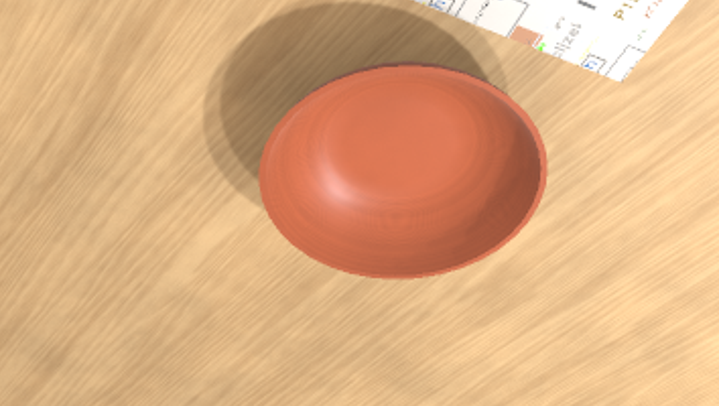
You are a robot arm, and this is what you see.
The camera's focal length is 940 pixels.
The distance from the camera to the bowl located at (403, 171) is 0.470 m.
The spot at (592, 293) appears at a camera distance of 0.541 m.
The spot at (206, 303) is at a depth of 0.545 m.
